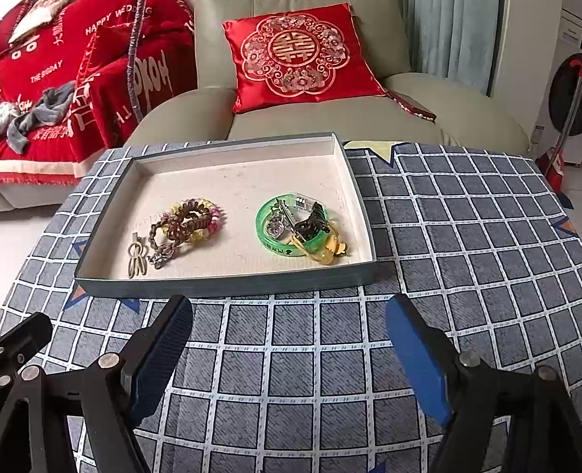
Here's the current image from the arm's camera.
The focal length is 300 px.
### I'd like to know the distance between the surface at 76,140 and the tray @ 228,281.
roughly 84.7 cm

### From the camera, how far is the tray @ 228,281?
roughly 24.2 cm

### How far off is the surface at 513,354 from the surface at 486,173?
roughly 26.0 cm

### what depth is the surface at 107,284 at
roughly 24.5 cm

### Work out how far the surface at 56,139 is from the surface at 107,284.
roughly 97.1 cm

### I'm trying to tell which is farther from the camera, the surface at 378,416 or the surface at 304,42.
the surface at 304,42

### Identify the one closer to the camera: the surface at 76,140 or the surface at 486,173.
the surface at 486,173

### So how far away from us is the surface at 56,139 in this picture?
roughly 81.1 cm

